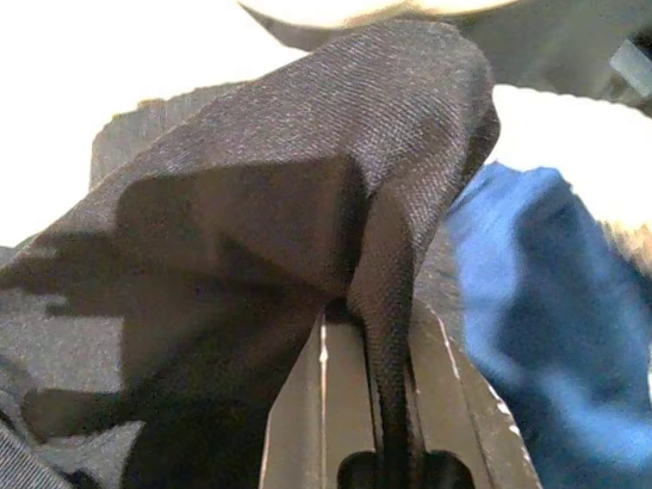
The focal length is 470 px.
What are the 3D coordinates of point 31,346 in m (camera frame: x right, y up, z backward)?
(-0.083, -0.029, -0.128)

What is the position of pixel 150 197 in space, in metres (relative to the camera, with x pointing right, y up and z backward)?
(-0.041, 0.011, -0.110)

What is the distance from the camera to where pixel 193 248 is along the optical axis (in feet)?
0.375

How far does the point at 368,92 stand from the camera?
0.091 m

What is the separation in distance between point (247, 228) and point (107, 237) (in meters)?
0.038

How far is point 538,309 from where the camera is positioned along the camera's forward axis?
180mm

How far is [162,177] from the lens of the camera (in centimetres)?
10.8

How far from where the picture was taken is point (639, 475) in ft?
0.637

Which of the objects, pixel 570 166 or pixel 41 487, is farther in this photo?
pixel 570 166

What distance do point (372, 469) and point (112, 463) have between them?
0.095 meters

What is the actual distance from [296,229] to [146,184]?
3.8 centimetres

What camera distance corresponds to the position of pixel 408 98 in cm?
8.9

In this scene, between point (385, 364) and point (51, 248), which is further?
point (51, 248)

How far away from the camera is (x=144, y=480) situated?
131mm

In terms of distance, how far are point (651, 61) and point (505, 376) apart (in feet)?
0.506

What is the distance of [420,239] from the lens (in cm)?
8.6

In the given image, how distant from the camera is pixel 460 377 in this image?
7.8 centimetres

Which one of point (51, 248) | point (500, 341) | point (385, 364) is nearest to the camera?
point (385, 364)

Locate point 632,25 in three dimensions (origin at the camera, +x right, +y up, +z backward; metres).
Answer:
(0.129, 0.092, -0.201)

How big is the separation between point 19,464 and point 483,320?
156 millimetres

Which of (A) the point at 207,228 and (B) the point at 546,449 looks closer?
(A) the point at 207,228

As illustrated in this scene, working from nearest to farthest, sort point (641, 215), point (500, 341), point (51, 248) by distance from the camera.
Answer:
point (51, 248) → point (500, 341) → point (641, 215)

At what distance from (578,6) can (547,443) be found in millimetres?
184
